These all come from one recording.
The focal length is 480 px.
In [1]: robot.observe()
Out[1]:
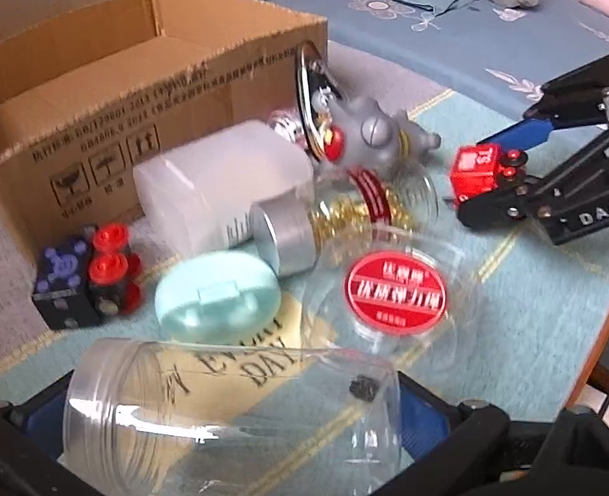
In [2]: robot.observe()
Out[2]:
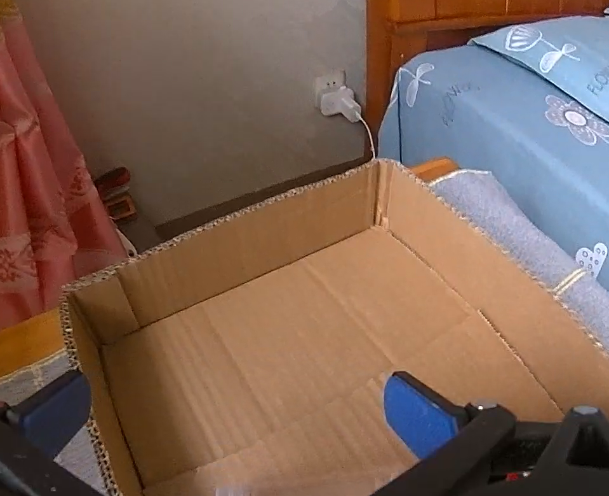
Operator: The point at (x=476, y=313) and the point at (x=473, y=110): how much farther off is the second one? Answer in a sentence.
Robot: Seen from the camera, the point at (x=473, y=110) lies further off than the point at (x=476, y=313) by about 47.2 centimeters.
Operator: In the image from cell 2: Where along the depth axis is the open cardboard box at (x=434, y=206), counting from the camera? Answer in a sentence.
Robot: In camera coordinates, the open cardboard box at (x=434, y=206) has a depth of 31.7 centimeters.
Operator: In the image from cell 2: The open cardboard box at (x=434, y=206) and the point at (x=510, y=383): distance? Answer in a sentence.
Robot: The distance of the open cardboard box at (x=434, y=206) from the point at (x=510, y=383) is about 12.8 centimeters.
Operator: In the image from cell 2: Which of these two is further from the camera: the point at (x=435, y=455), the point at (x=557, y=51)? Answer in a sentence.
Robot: From the camera's viewpoint, the farther of the point at (x=435, y=455) and the point at (x=557, y=51) is the point at (x=557, y=51).
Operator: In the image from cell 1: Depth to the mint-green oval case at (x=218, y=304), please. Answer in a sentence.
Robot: The distance between the lens and the mint-green oval case at (x=218, y=304) is 20.6 centimeters.
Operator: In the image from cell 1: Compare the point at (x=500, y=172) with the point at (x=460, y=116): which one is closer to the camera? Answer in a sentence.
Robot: Of the point at (x=500, y=172) and the point at (x=460, y=116), nearest the camera position is the point at (x=500, y=172).
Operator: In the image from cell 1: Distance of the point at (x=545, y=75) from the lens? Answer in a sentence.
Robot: The distance between the lens and the point at (x=545, y=75) is 73.3 centimeters.
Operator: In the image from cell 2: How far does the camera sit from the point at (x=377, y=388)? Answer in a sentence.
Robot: The point at (x=377, y=388) is at a depth of 27.6 centimeters.
